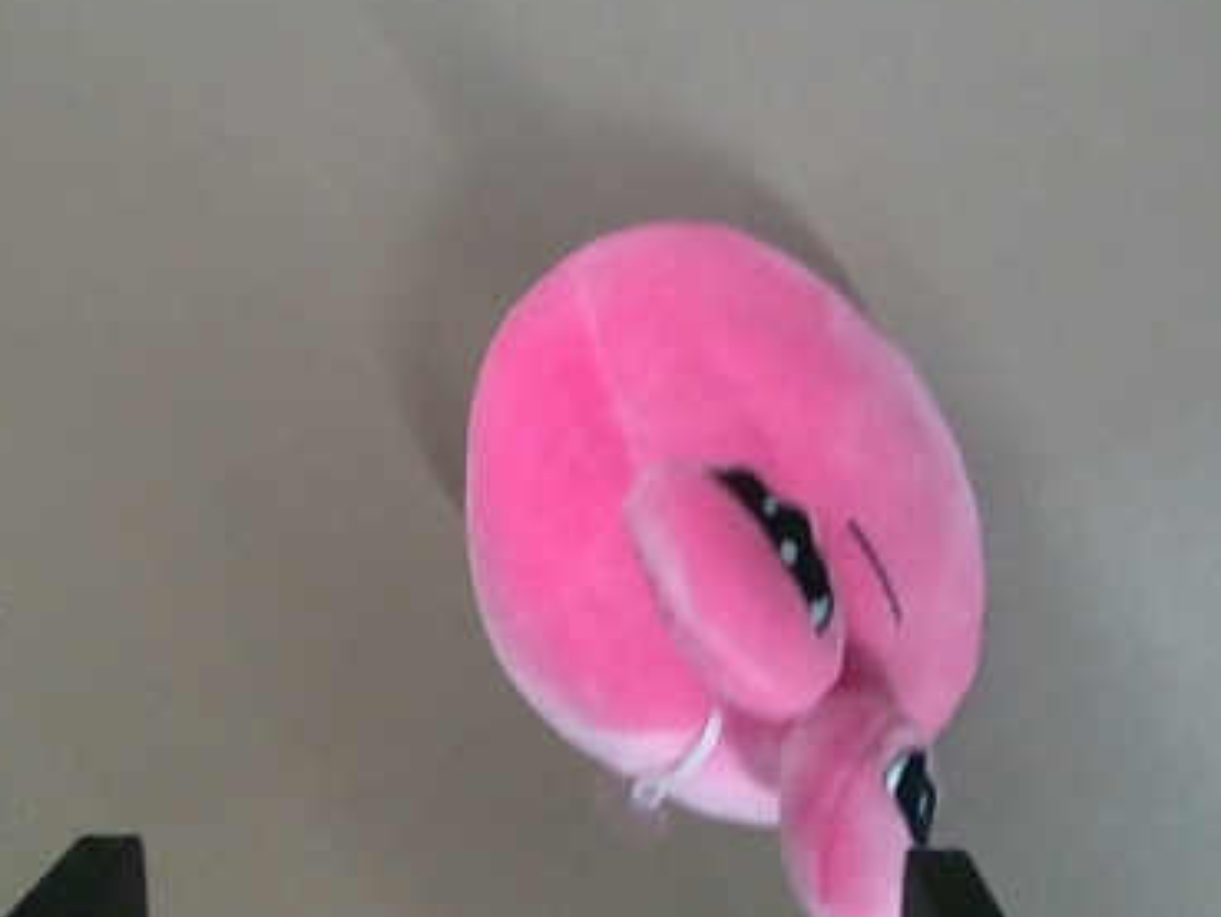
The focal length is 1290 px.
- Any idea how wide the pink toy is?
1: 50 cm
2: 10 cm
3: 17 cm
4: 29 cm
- 3: 17 cm
